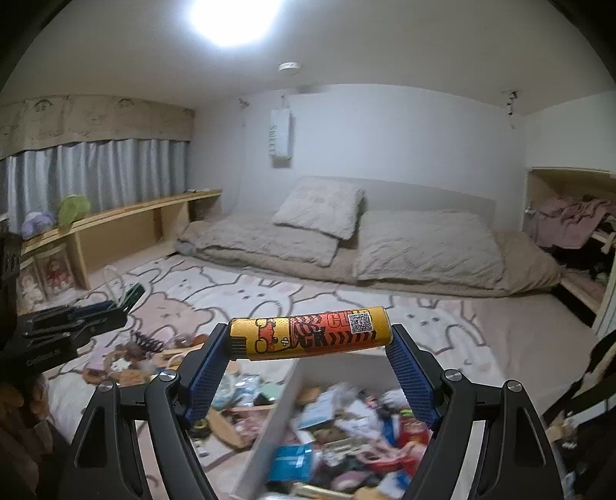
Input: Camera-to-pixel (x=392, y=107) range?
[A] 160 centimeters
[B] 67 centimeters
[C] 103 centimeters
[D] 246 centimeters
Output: C
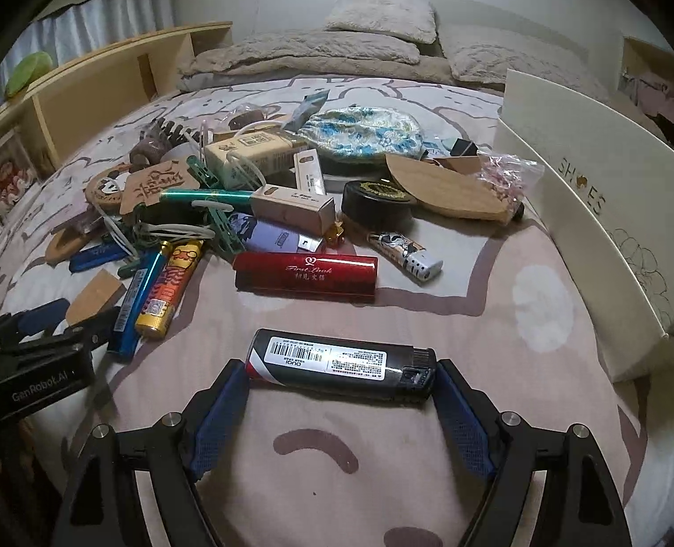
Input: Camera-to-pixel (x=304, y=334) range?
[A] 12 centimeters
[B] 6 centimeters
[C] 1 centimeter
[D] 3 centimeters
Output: A
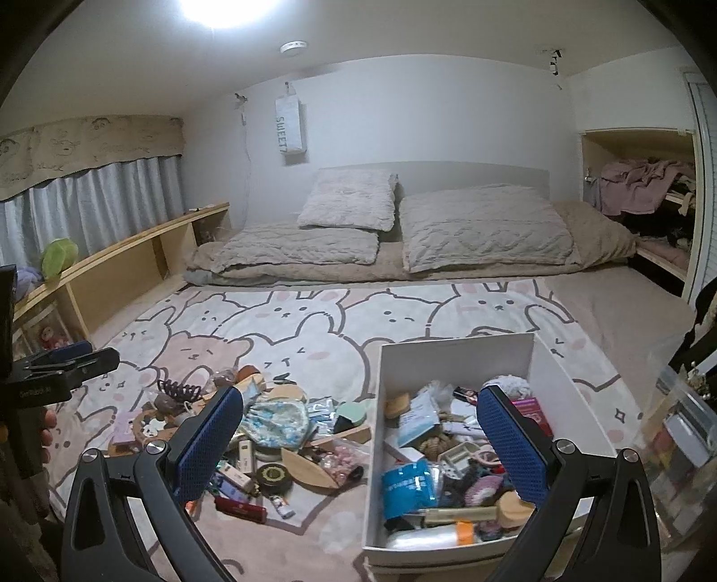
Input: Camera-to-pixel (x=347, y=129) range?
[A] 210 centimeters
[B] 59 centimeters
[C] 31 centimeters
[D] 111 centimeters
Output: D
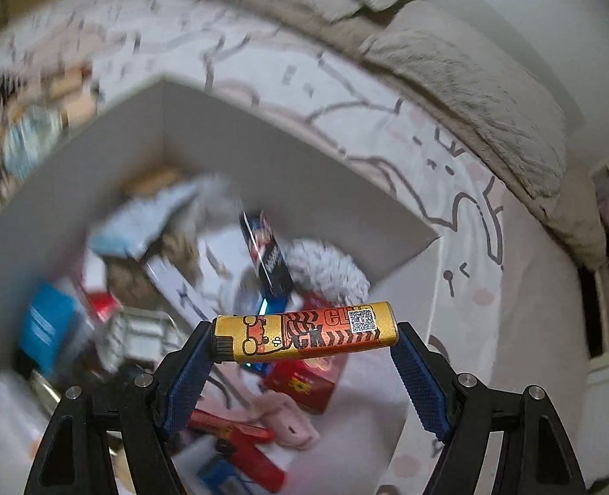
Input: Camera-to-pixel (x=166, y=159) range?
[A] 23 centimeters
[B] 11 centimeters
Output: A
